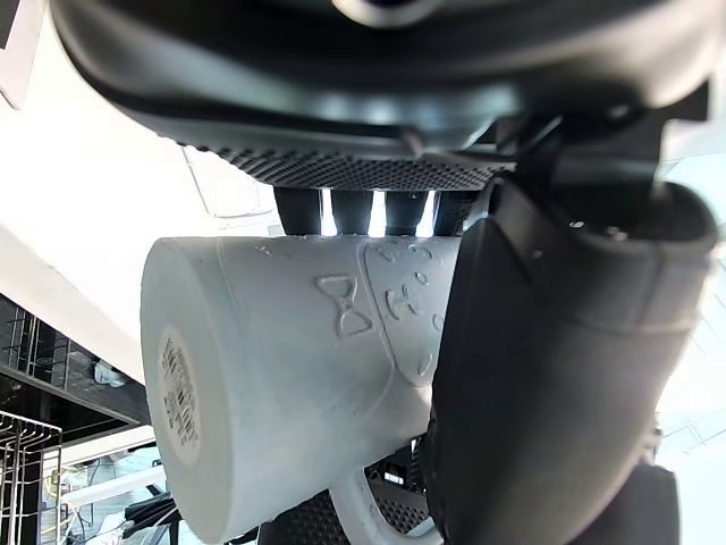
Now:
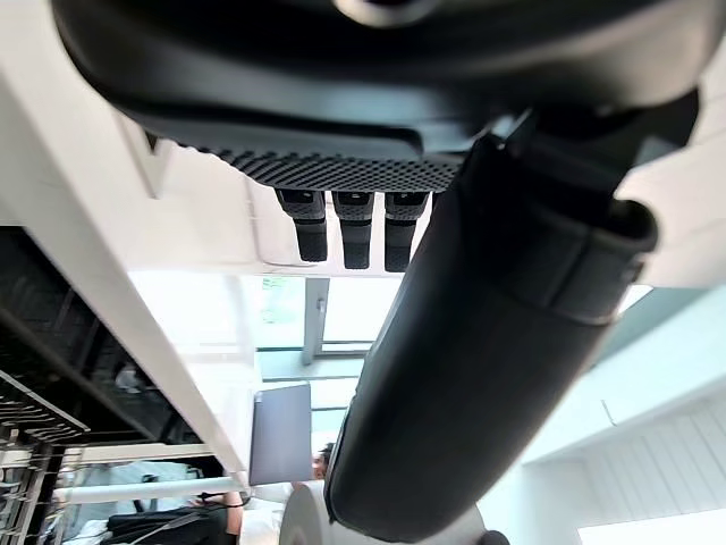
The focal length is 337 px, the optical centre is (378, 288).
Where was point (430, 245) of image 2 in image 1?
on the gripper
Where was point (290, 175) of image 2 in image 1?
on the gripper
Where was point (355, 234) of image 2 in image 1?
moved
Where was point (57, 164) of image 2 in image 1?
out of view
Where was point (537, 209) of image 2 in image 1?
on the gripper
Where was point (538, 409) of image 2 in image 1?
on the gripper
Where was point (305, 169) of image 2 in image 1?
on the gripper
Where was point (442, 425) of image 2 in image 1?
on the gripper
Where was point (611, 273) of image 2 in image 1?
on the gripper
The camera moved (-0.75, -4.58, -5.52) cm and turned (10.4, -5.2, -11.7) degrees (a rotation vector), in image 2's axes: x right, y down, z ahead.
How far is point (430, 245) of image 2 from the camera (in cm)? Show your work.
Match in image 1: it moves with the camera, so can't triangulate
Depth ~ 5.8 cm
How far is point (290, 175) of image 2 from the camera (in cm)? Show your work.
Match in image 1: it moves with the camera, so can't triangulate
Depth ~ 8.5 cm
